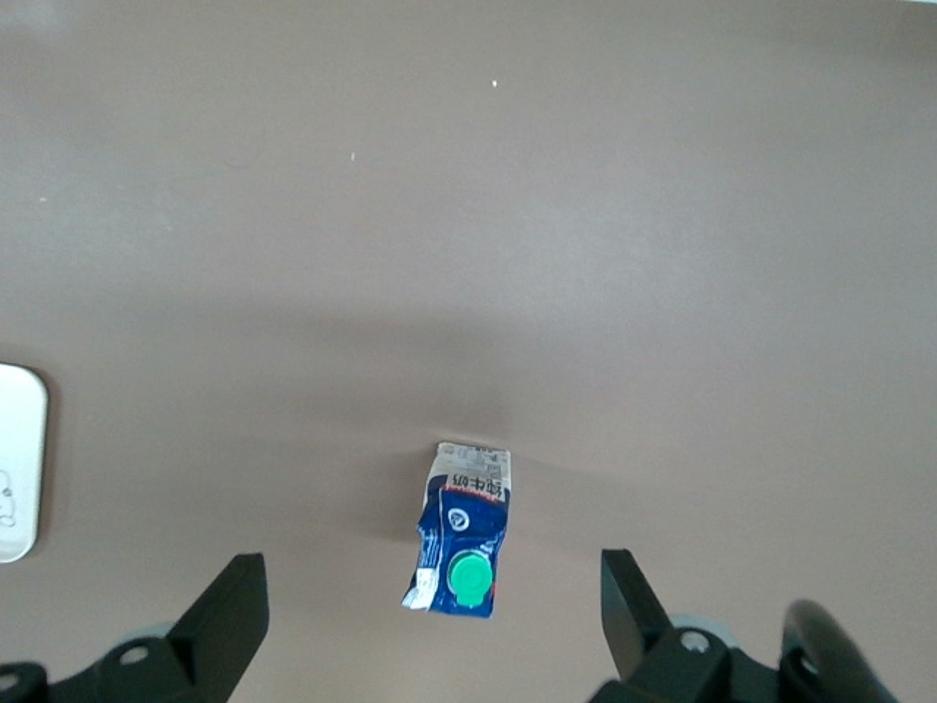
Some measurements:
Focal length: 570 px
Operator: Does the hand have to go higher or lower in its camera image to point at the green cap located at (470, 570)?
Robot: Down
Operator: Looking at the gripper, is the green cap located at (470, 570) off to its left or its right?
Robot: Right
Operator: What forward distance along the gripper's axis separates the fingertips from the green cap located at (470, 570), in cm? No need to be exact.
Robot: 23 cm
